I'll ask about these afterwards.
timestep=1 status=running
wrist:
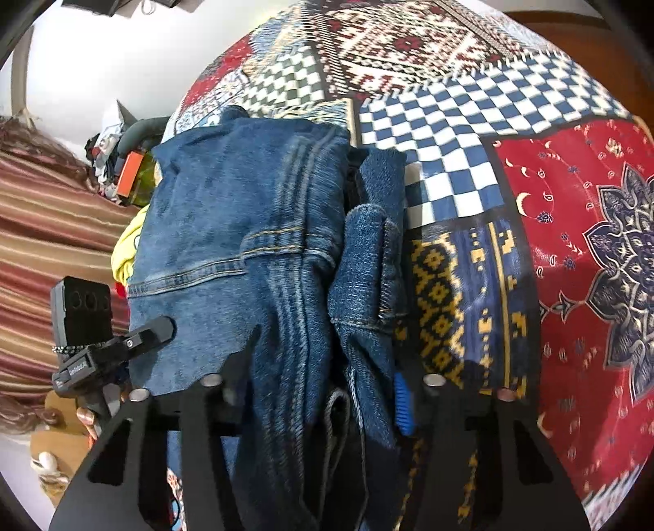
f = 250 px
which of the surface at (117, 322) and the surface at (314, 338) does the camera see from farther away the surface at (117, 322)
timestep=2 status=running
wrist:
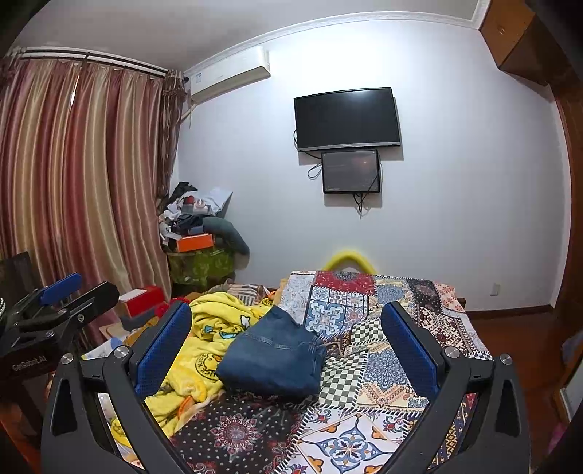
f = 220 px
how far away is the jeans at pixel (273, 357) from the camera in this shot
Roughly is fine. 18 in
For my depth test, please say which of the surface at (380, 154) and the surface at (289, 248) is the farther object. the surface at (289, 248)
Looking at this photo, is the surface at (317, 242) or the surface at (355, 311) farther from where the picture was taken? the surface at (317, 242)
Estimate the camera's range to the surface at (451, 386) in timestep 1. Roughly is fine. 3 in
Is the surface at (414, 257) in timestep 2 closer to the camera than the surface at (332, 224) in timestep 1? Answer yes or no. no
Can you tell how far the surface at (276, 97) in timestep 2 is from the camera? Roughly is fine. 60 in
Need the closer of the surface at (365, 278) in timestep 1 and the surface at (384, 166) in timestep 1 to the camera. the surface at (365, 278) in timestep 1
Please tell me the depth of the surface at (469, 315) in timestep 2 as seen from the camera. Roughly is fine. 49 in
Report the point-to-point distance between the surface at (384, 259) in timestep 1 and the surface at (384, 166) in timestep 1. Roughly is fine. 2 in
